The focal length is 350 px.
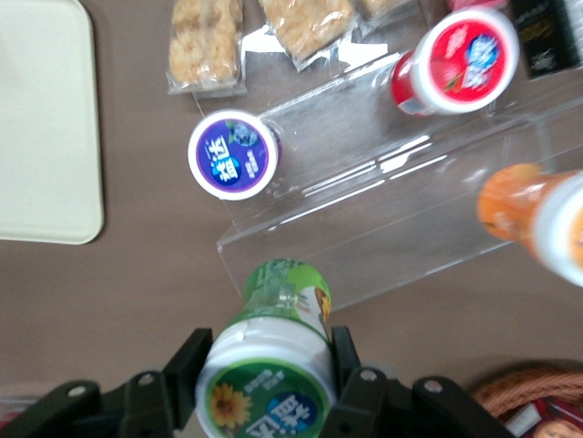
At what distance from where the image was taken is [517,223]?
18.9 centimetres

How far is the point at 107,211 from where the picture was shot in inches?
15.94

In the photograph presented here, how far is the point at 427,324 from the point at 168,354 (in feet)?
1.055

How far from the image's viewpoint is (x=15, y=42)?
1.210ft

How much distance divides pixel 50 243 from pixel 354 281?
373mm

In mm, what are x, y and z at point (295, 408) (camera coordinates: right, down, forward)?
(0, 67, 123)

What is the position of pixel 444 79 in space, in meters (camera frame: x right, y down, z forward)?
(0.086, -0.081, 0.201)

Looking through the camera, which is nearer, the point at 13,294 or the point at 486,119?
the point at 486,119

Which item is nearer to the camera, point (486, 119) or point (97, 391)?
point (97, 391)

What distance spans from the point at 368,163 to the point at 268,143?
186 millimetres

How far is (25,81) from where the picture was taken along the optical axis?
37.7 cm

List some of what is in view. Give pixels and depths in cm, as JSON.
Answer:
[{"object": "green gum", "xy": [273, 347], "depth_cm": 12.0}]

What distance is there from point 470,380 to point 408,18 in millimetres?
417

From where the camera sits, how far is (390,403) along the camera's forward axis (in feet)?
0.320

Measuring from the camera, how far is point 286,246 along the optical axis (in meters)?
0.251

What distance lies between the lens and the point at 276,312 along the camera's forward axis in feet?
0.455

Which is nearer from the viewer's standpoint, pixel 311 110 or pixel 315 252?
pixel 315 252

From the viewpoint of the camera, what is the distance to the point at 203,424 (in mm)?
127
